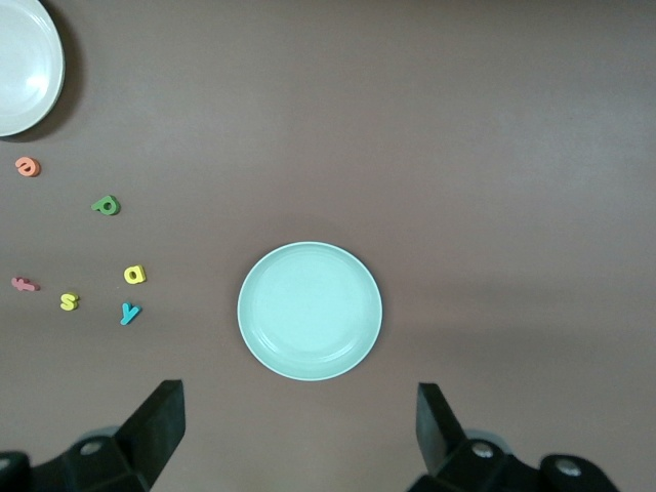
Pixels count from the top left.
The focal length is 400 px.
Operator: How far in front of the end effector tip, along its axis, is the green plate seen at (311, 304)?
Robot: Along the gripper's pointing direction, the green plate seen at (311, 304) lies ahead of the fingertips by 0.394 m.
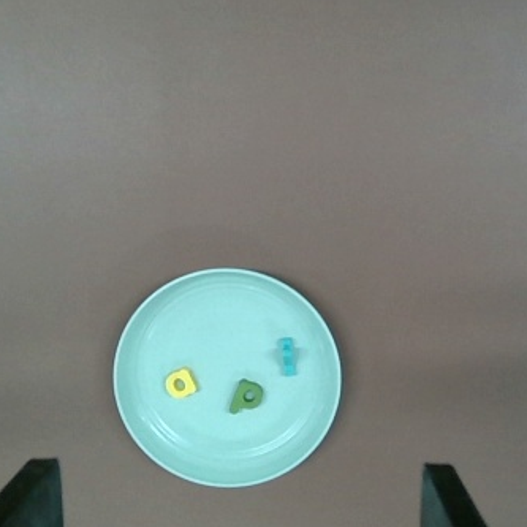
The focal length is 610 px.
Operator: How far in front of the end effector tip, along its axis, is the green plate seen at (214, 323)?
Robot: Along the gripper's pointing direction, the green plate seen at (214, 323) lies ahead of the fingertips by 0.380 m.
